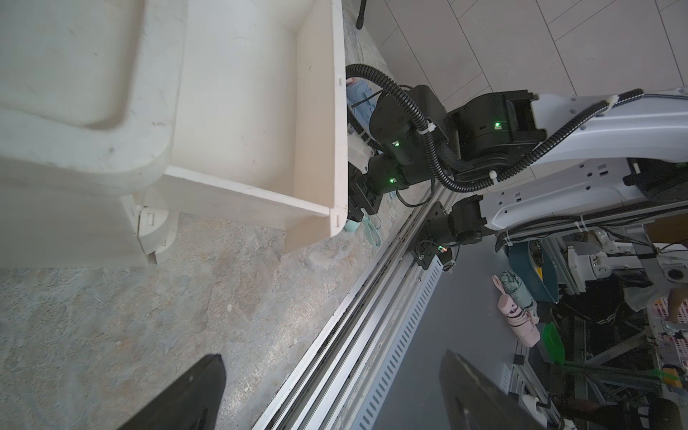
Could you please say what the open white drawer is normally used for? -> Storing things
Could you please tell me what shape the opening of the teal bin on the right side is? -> Rounded
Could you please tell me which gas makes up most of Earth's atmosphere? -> Nitrogen
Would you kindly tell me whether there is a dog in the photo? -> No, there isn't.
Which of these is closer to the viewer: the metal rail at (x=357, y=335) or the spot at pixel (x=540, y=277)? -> I'd say the metal rail at (x=357, y=335).
